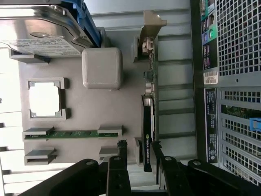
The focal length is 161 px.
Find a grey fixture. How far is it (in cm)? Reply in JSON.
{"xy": [101, 106], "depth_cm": 25.6}
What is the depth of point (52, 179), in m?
0.082
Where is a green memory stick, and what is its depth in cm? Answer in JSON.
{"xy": [75, 134], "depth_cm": 24.1}
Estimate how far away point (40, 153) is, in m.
0.241
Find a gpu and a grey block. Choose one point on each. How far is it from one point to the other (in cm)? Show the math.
Gpu: at (148, 122), depth ≈ 18.4 cm
Grey block: at (101, 67), depth ≈ 11.4 cm
Offset in the image plane ≈ 6.4 cm
Depth offset = 18.4 − 11.4 = 7.0 cm
Straight-line distance = √(offset in the image plane² + depth offset²) = √(6.4² + 7.0²) = 9.5 cm
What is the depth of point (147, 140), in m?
0.187
